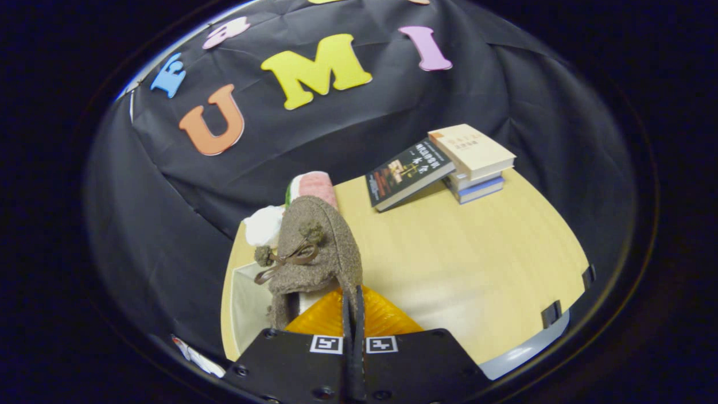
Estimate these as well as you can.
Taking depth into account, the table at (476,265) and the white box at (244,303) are 533mm apart.
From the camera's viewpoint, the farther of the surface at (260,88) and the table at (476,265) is the surface at (260,88).
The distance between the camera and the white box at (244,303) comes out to 289mm.
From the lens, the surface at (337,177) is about 821mm away.
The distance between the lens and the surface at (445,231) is 432mm.
